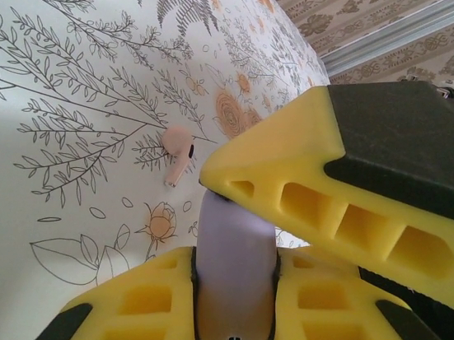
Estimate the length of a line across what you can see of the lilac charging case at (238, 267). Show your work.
Physical size ≈ 1.8 cm
Opposite edges: (196, 267), (274, 267)
Apparent size = 274 - 196 = 78 px
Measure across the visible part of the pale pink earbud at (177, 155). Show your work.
Physical size ≈ 3.1 cm
Opposite edges: (177, 125), (177, 183)
Apparent size = 183 - 125 = 58 px
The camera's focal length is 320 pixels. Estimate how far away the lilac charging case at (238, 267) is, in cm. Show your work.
Distance = focal length · physical size / apparent size = 320 · 1.8 / 78 = 7.4 cm
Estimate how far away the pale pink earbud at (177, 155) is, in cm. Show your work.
Distance = focal length · physical size / apparent size = 320 · 3.1 / 58 = 17.1 cm
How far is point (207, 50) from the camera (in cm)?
25.0
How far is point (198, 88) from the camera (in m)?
0.22
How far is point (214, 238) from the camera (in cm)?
7.4
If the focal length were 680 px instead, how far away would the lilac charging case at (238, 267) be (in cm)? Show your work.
Distance = focal length · physical size / apparent size = 680 · 1.8 / 78 = 15.7 cm
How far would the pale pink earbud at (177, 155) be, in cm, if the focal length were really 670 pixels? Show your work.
Distance = focal length · physical size / apparent size = 670 · 3.1 / 58 = 35.8 cm
